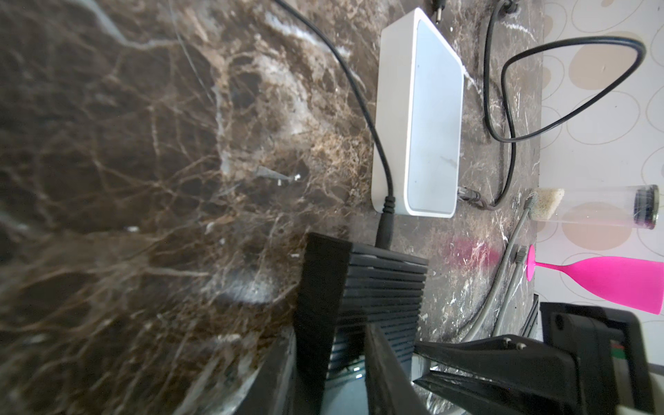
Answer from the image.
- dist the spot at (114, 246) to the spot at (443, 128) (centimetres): 16
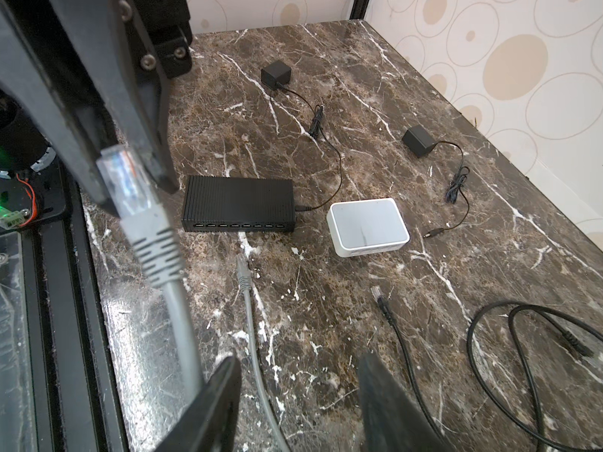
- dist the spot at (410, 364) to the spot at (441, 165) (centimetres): 33
